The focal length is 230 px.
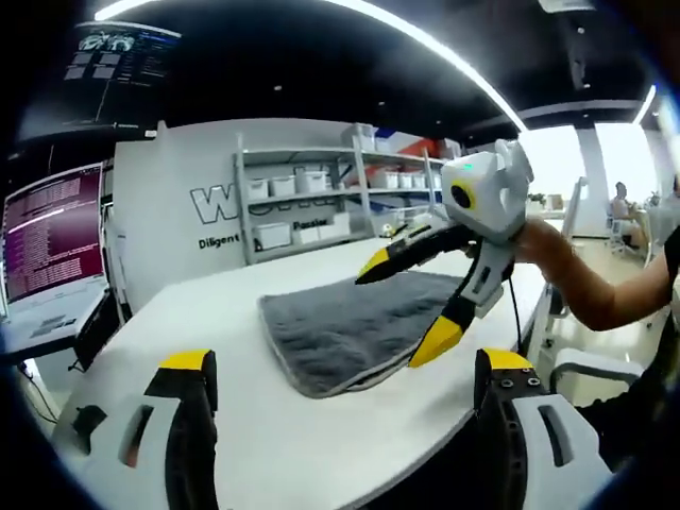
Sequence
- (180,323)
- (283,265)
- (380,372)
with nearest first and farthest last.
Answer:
(380,372) < (180,323) < (283,265)

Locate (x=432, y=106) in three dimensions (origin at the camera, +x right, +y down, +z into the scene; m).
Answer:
(1.553, -2.574, 3.118)

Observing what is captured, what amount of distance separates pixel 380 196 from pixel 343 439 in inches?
154.85

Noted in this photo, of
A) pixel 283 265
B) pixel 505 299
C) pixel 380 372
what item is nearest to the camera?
pixel 380 372

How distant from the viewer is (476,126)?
3.948m

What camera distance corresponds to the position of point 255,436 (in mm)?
136

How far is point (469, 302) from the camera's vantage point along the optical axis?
156 mm

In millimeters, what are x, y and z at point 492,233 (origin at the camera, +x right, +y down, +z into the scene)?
(123, -17, 157)

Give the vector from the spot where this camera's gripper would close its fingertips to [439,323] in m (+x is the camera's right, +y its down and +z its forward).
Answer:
(0.077, 0.004, 0.036)

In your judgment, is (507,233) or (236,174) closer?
(507,233)

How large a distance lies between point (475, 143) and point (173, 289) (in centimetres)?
697.6

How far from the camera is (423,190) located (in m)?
3.562

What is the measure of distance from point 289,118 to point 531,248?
11.656ft

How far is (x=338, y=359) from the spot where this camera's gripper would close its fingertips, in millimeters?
136

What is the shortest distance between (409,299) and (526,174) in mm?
300

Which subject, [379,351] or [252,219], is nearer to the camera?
[379,351]

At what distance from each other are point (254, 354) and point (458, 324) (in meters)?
0.266

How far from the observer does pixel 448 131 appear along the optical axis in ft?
13.776

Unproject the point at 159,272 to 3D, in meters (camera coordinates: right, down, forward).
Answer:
(-2.198, 0.224, 2.018)

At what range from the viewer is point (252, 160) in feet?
7.929

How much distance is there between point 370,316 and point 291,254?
2628 millimetres

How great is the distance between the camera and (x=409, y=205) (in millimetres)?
4248

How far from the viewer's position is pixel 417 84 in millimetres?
2434

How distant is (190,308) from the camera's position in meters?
0.508

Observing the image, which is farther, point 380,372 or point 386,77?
point 386,77

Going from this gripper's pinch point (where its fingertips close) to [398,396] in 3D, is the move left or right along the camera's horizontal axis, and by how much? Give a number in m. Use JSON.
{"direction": "right", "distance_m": 0.053}

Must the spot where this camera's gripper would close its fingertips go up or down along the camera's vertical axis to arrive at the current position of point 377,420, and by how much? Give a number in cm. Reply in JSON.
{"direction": "down", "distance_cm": 8.9}
